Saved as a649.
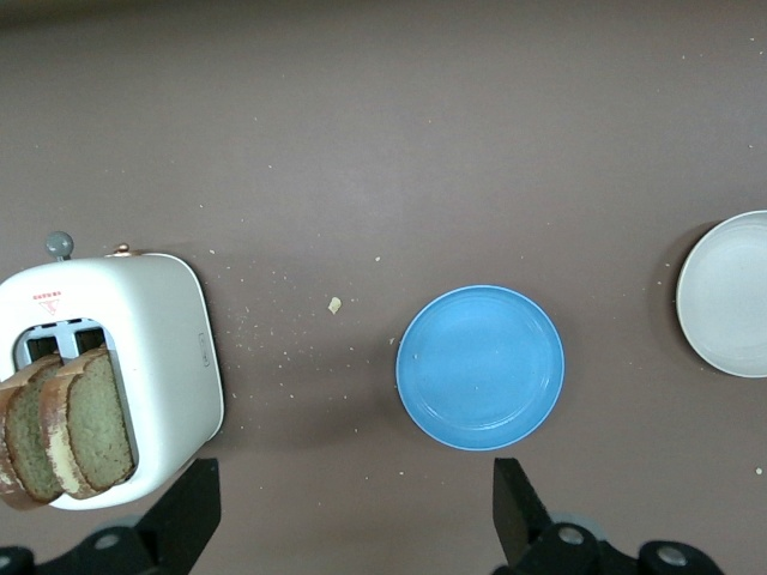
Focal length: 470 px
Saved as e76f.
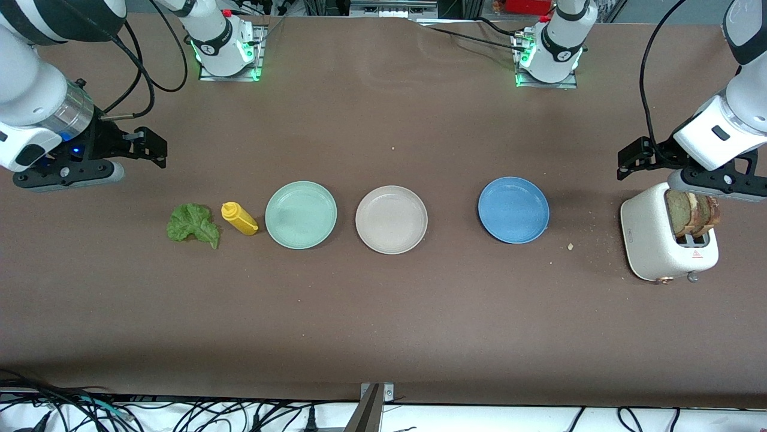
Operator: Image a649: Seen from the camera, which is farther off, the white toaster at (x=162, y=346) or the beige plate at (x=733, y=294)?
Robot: the beige plate
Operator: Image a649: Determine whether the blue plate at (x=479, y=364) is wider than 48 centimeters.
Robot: no
